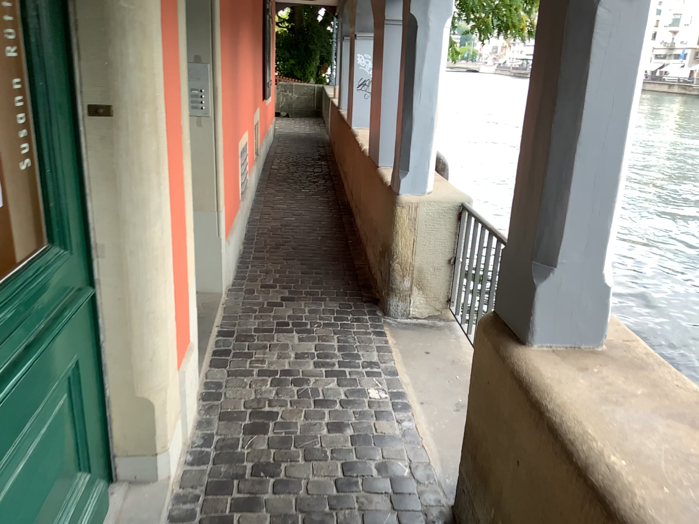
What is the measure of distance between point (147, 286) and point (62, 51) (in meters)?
0.71

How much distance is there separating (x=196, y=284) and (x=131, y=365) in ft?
3.27

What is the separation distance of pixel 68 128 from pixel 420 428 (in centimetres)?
176

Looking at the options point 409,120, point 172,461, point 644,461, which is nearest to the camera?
point 644,461

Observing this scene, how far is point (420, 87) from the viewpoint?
123 inches

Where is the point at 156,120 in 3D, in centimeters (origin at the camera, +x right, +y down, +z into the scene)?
(-54, -41, 168)

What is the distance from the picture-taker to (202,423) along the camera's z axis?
2389 mm

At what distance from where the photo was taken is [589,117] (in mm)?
1385

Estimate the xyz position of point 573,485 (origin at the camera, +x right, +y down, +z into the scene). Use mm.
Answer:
(454, 442, 1147)

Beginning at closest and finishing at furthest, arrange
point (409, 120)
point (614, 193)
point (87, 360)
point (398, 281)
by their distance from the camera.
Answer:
1. point (614, 193)
2. point (87, 360)
3. point (409, 120)
4. point (398, 281)

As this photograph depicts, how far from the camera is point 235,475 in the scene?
210cm

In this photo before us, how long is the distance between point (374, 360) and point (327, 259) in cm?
158

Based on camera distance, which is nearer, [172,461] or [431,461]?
[172,461]

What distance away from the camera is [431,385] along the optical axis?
9.18 ft

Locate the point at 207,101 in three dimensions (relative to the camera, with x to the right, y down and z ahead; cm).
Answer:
(-69, -82, 294)

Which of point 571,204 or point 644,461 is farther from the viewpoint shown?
point 571,204

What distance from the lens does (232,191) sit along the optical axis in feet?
12.9

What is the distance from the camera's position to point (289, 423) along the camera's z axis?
2424 millimetres

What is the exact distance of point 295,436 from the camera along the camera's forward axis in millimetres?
2338

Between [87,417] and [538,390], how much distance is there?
1.23 meters

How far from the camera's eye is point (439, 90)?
3.15 m

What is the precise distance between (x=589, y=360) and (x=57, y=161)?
146cm

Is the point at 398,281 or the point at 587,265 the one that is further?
the point at 398,281
